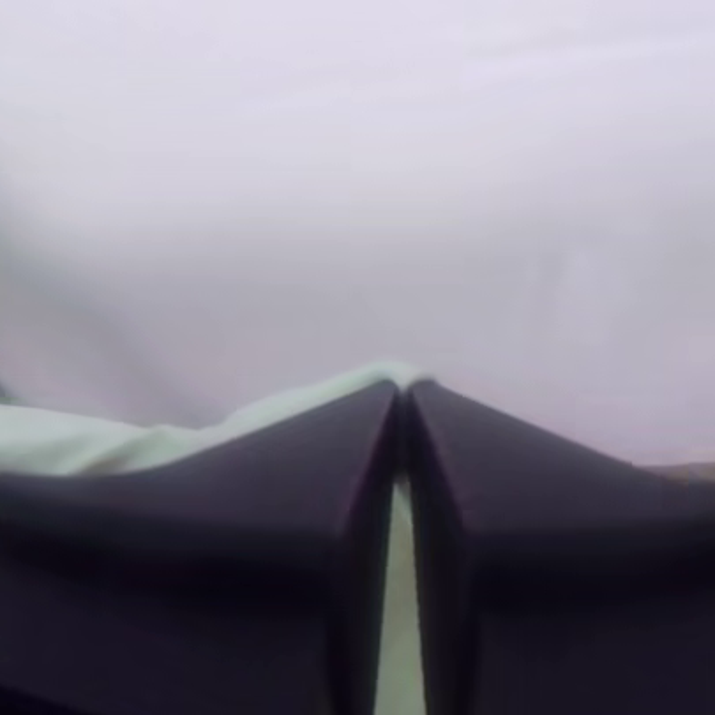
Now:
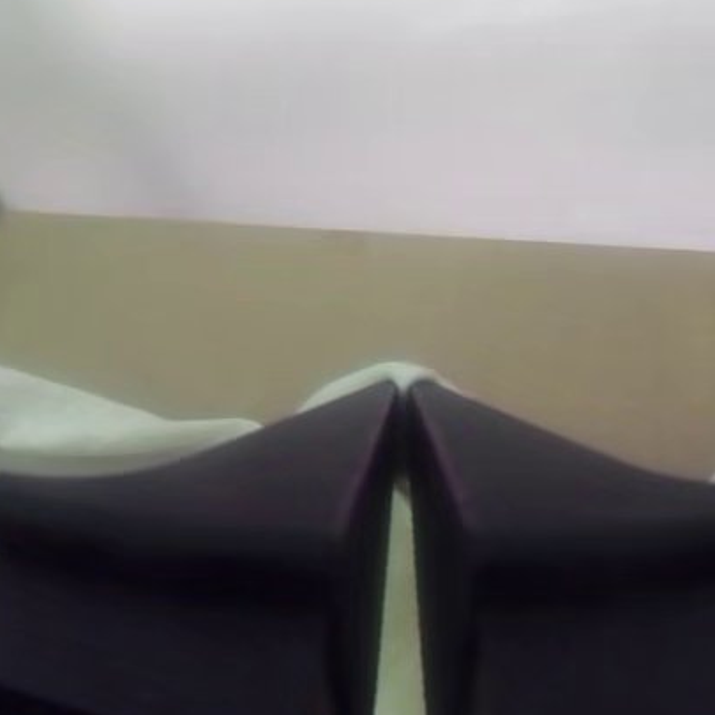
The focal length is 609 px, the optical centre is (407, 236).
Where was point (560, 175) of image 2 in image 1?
[541, 369]
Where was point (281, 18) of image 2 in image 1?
[227, 240]
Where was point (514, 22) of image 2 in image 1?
[475, 238]
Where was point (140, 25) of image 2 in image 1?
[86, 239]
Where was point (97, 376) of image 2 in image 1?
hidden
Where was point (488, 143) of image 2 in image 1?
[462, 347]
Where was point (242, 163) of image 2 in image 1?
[215, 362]
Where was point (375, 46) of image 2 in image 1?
[329, 267]
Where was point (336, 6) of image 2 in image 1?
[281, 229]
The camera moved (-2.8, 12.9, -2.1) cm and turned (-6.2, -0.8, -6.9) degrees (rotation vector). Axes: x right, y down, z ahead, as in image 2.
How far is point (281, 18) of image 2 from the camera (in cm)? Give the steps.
In image 1: (227, 240)
Lens distortion: too large to triangulate
Depth ≈ 51.7 cm
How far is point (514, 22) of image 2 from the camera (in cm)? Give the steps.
In image 1: (475, 238)
Lens distortion: too large to triangulate
Depth ≈ 44.8 cm
